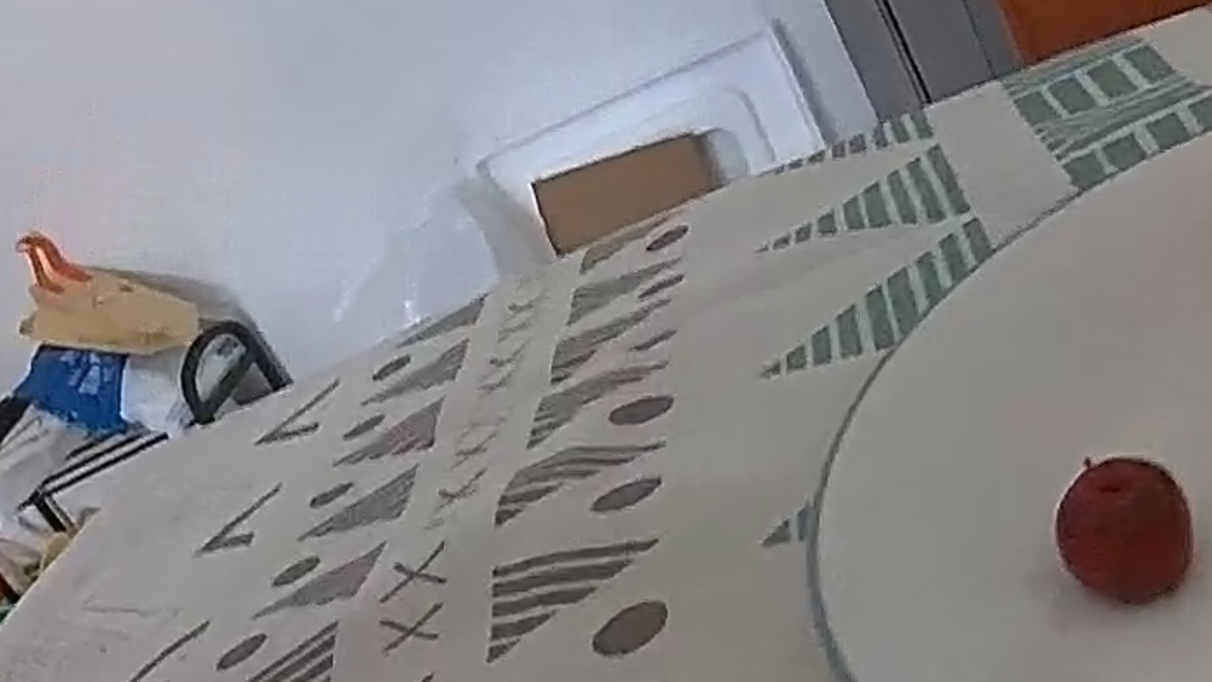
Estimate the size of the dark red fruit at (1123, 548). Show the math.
Actual size ≈ 2.5 cm
Endpoints: (1123, 457), (1123, 603)
Size in pixels = 603 - 457 = 146 px
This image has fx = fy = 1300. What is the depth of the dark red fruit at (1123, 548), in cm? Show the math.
Distance from the camera = focal length · actual size / size in pixels = 1300 · 2.5 / 146 = 22.3 cm
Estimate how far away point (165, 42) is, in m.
1.742
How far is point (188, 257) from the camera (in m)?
1.926
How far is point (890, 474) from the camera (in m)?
0.230
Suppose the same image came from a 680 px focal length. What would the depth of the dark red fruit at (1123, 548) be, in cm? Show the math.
Distance from the camera = focal length · actual size / size in pixels = 680 · 2.5 / 146 = 11.6 cm
